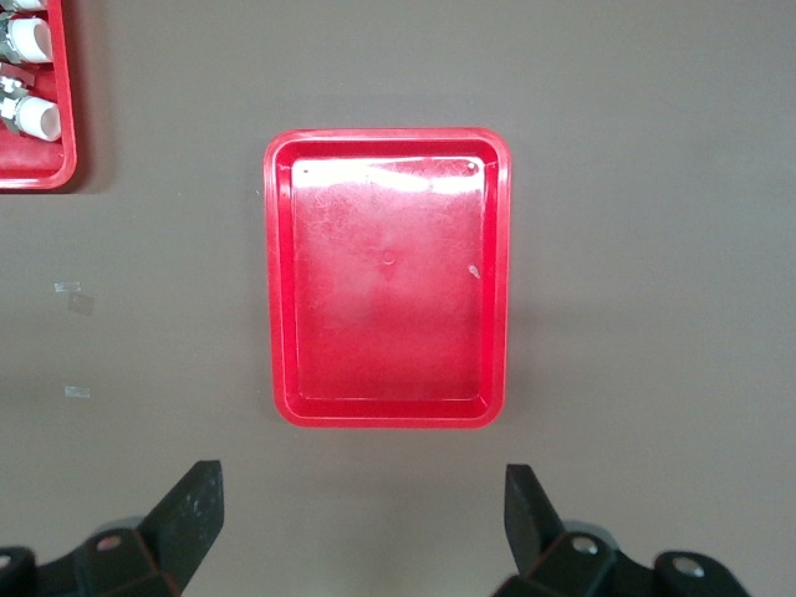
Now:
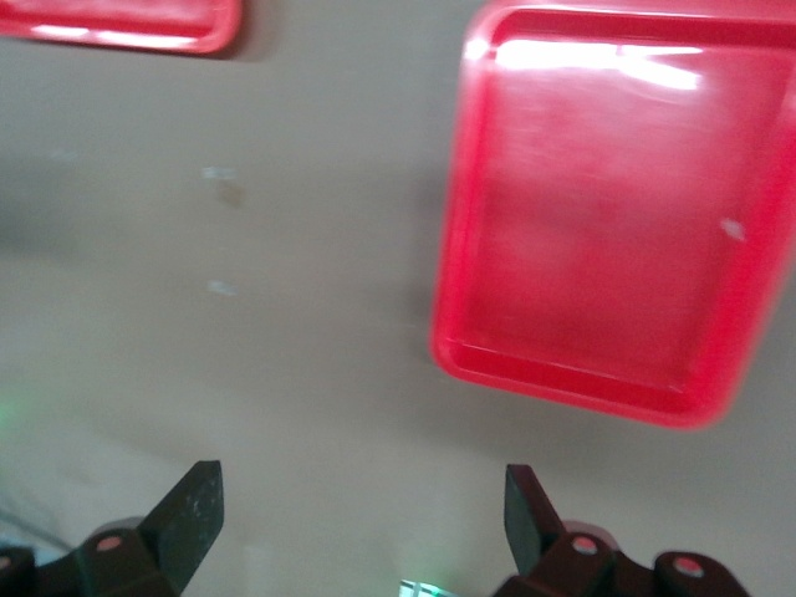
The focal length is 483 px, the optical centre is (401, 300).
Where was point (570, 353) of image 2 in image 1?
[389, 388]
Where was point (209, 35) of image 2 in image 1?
[53, 175]
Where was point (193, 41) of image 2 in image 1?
[37, 181]
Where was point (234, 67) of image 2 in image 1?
[77, 198]
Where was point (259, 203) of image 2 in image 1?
[109, 307]
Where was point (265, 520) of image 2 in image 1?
out of view
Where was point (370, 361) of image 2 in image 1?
[227, 432]
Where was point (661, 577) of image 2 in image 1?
on the gripper
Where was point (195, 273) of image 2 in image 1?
[48, 382]
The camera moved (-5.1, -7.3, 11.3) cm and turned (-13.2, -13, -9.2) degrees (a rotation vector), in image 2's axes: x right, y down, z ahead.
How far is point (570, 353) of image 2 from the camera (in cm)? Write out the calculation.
In image 1: (389, 388)
Lens distortion: small
Without the rotation = (389, 388) rotated by (13.2, 13, 9.2) degrees = (494, 282)
Disparity in x = 494 - 570 = -76 px
Pixels from centre = 494 - 401 = 93 px
Depth = (focal length · move right - pixels from centre · move ahead) / disparity = (483 · (-5.1) - 93 · 11.3) / (-76) = (-2463.3 - 1050.9) / (-76) = -3514.2 / (-76) = 46.2 cm
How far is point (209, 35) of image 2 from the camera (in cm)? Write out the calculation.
In image 1: (53, 175)
Lens distortion: small
Without the rotation = (53, 175) rotated by (13.2, 13, 9.2) degrees = (205, 25)
Disparity in y = 25 - 35 = -10 px
Pixels from centre = 25 - 300 = -275 px
Depth = (focal length · move down - pixels from centre · move ahead) / disparity = (483 · (-7.3) - (-275) · 11.3) / (-10) = (-3525.9 - (-3107.5)) / (-10) = -418.4 / (-10) = 41.8 cm
